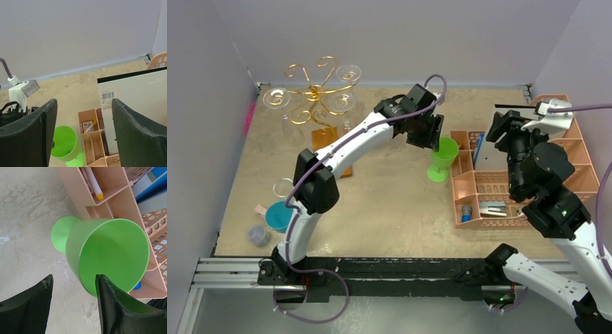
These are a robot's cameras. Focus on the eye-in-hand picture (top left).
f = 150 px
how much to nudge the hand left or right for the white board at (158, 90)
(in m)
I'd say 0.159 meters right.
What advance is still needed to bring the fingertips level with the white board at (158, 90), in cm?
Roughly 11.5 centimeters.
